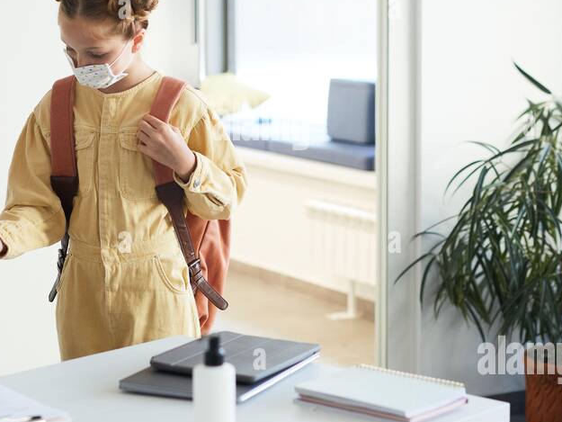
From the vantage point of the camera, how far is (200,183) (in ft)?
8.67

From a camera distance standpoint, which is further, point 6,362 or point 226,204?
point 6,362

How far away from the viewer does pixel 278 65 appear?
249 inches

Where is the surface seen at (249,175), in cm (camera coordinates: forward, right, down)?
(628, -16, -18)

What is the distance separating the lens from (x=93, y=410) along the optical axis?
2054 mm

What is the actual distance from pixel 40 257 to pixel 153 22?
0.85 metres

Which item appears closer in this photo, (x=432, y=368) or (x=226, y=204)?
(x=226, y=204)

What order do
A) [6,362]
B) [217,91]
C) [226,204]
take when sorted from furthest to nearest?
[217,91] > [6,362] > [226,204]

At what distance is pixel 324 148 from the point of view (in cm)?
581

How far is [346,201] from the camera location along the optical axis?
5.74m

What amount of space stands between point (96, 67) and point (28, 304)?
123 cm

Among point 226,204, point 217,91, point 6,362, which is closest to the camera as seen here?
point 226,204

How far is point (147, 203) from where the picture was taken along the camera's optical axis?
273 centimetres

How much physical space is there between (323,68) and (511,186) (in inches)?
95.7

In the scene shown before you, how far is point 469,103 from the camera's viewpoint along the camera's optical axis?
4.08 metres

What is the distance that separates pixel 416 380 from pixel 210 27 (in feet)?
14.2

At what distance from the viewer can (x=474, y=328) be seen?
4.18 meters

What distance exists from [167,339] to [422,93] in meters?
1.73

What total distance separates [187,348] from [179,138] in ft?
1.77

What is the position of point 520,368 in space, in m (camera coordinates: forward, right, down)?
(4.19, 0.79, 0.52)

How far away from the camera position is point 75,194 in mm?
2773

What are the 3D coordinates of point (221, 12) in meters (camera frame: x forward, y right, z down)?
(6.42, -0.30, -1.02)
